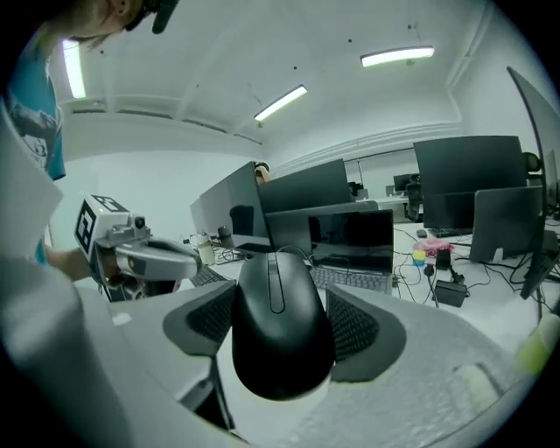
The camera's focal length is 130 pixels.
Checking: how far is the spot at pixel 229,335 from my camera right now? Measure in cm. Use a full sentence. The distance between the lens and the spot at pixel 229,335 is 26 centimetres.
Camera distance of the spot at pixel 355,143? Measure in cm. Use a full sentence. Along the camera's viewing axis, the spot at pixel 355,143 is 224 centimetres out.
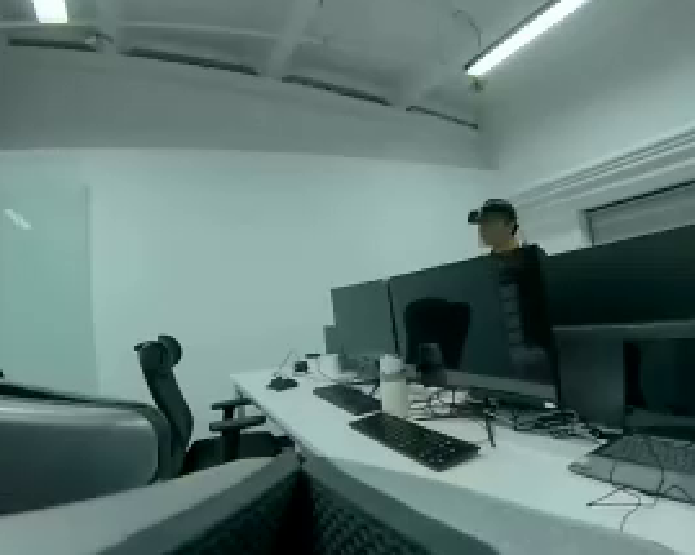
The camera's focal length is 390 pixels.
Checking: how far is the spot at pixel 81,114 from my camera right now? Measure in cm. Use a full sentence. The distance between the lens and the spot at pixel 81,114 is 257 centimetres.
Camera distance of the spot at pixel 629,171? Measure in cm. Use a full sentence. Along the camera's viewing axis, the spot at pixel 629,171 is 290 centimetres out.
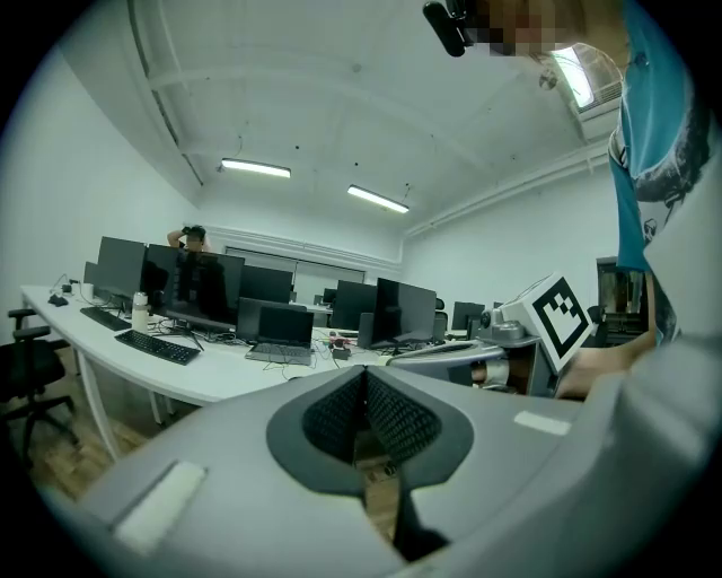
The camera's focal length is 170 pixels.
Checking: how far is the spot at pixel 254,220 from my camera right now? Measure in cm. Use a full sentence. The distance between the lens and the spot at pixel 254,220 is 296 centimetres.
Camera distance of the spot at pixel 469,218? Measure in cm. Use a full sentence. Along the camera's viewing axis, the spot at pixel 469,218 is 257 centimetres out.
